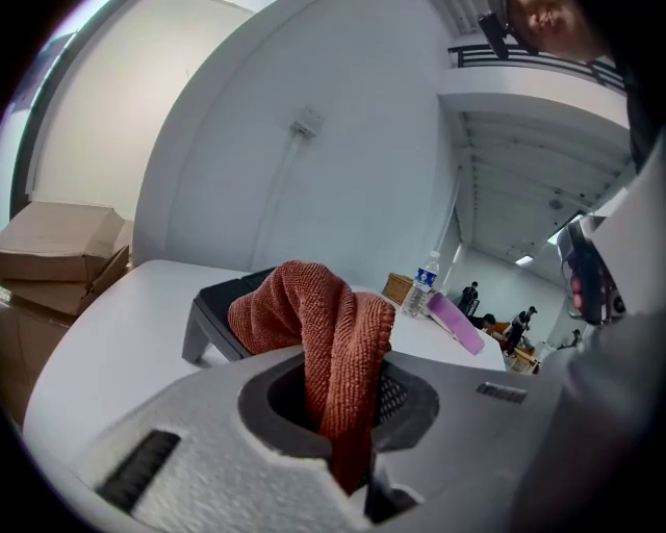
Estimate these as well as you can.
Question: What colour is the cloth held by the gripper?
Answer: The cloth is reddish-brown.

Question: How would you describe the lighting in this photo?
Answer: Bright indoor lighting

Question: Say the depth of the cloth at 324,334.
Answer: It's 3.2 in away.

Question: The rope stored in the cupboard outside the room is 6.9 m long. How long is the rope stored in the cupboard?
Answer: The rope is 6.9 m long.

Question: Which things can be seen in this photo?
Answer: A cloth, a plastic bottle, cardboard boxes, a white table, a purple object and some people are in view.

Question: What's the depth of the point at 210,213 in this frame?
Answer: It's about 13.5 in away.

